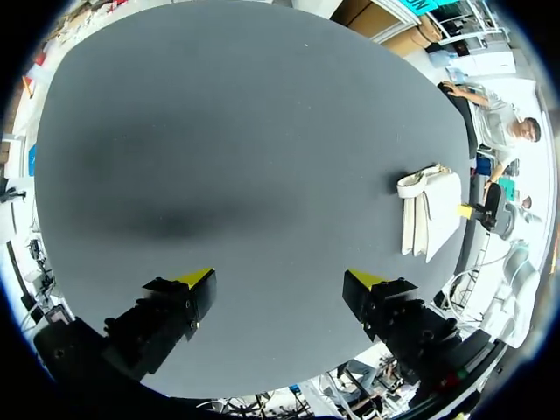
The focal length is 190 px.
Operator: distance from camera to the point at (297, 136)?
A: 12.4 centimetres
B: 8.2 centimetres
C: 18.9 centimetres
Robot: C
Operator: distance from camera to the point at (275, 300)?
A: 32.4 centimetres
B: 21.2 centimetres
Robot: B
Operator: distance from camera to the point at (331, 361)?
A: 20.1 centimetres
B: 41.3 centimetres
C: 28.8 centimetres
D: 59.2 centimetres
Robot: C
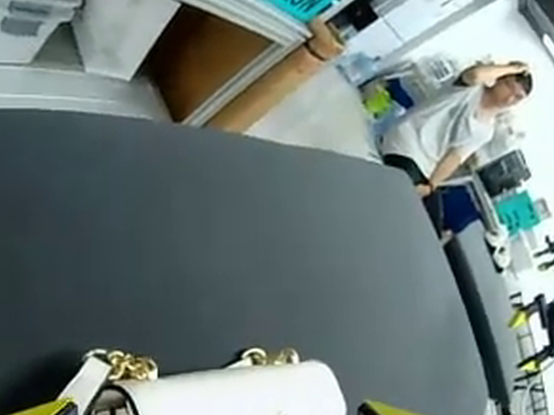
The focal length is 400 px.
Operator: distance from camera to the point at (82, 347)?
A: 34.0 centimetres
B: 8.5 centimetres
C: 13.5 centimetres
D: 21.4 centimetres
Robot: D
Operator: distance from camera to the point at (435, 309)?
A: 110.0 centimetres
B: 154.9 centimetres
C: 218.2 centimetres
D: 78.1 centimetres
Robot: D
Operator: distance from camera to the point at (473, 108)?
A: 178.5 centimetres
B: 390.4 centimetres
Robot: A
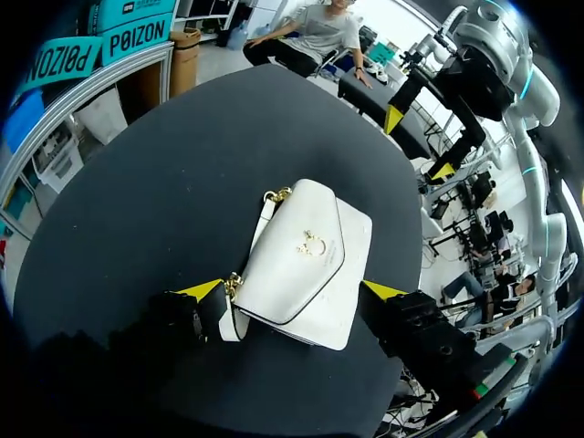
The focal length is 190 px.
Operator: distance from camera to the point at (318, 371)?
A: 11.5 centimetres
B: 20.5 centimetres
C: 6.4 centimetres
Robot: B
Operator: distance from camera to the point at (170, 148)?
A: 14.8 centimetres
B: 25.6 centimetres
C: 44.2 centimetres
Robot: B
Operator: distance from camera to the point at (190, 276)?
A: 28.1 centimetres
B: 20.0 centimetres
Robot: B
